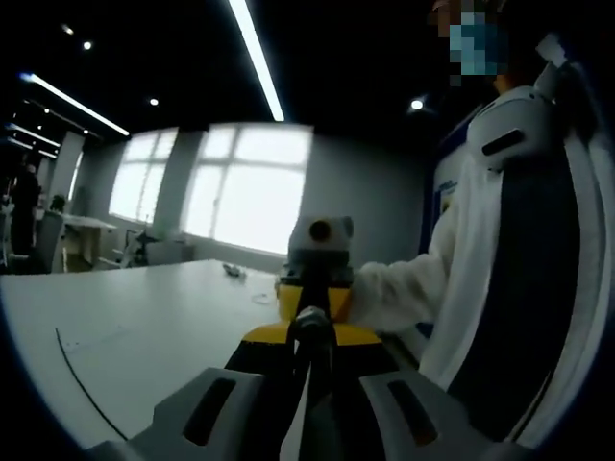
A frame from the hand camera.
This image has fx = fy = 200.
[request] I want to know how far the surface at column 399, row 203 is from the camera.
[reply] 234.8 cm
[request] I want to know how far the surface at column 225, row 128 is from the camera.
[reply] 255.1 cm
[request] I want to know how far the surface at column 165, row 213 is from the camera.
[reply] 248.3 cm
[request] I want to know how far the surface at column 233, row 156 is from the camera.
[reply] 252.4 cm
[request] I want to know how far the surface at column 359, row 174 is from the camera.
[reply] 239.7 cm
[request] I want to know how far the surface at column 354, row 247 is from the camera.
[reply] 235.8 cm
